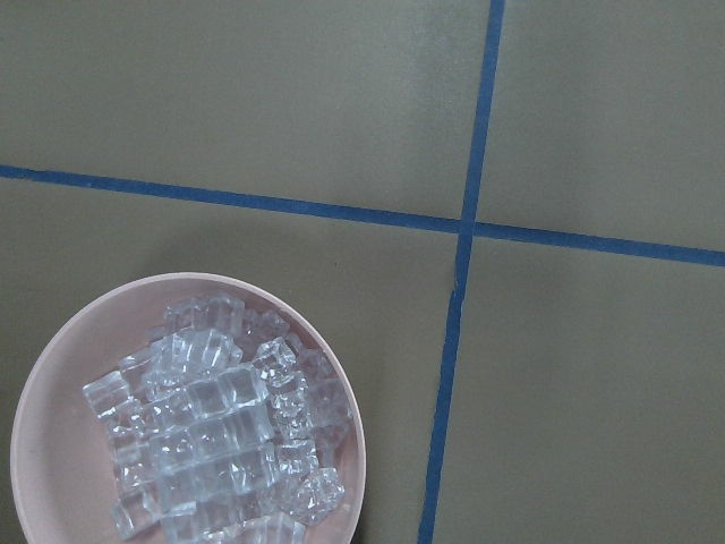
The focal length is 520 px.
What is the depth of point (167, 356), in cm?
32.7
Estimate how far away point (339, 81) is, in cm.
39.1
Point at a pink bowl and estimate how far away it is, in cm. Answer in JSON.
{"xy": [64, 487], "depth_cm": 32.0}
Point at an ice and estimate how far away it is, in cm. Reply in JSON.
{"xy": [137, 512], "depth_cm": 33.7}
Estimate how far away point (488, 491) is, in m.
0.359
